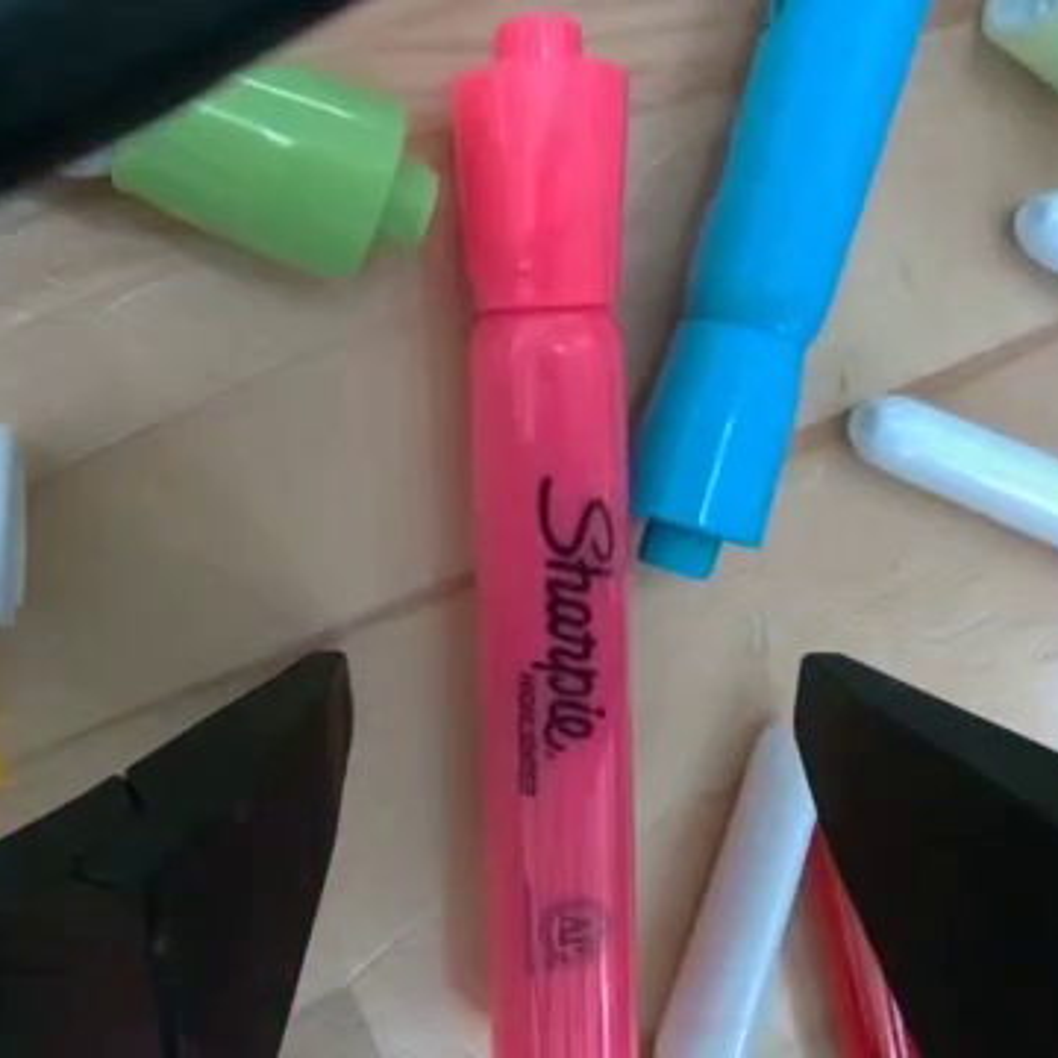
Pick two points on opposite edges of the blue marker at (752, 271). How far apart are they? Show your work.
Real size ≈ 1.6 cm
Endpoints: (700, 255), (832, 296)
Size in the image = √((832 − 700)² + (296 − 255)²) = 138 px
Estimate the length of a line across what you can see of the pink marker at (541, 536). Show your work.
Real size ≈ 1.6 cm
Endpoints: (478, 537), (625, 535)
Size in the image = √((625 − 478)² + (537 − 535)²) = 147 px
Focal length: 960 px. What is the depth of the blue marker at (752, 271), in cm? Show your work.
Depth = focal length × real size / size in the image = 960 × 1.6 / 138 = 11.1 cm
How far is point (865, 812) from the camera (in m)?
0.091
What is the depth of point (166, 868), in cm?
6.1
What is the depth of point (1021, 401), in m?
0.140
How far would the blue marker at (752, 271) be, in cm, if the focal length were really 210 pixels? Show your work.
Depth = focal length × real size / size in the image = 210 × 1.6 / 138 = 2.4 cm
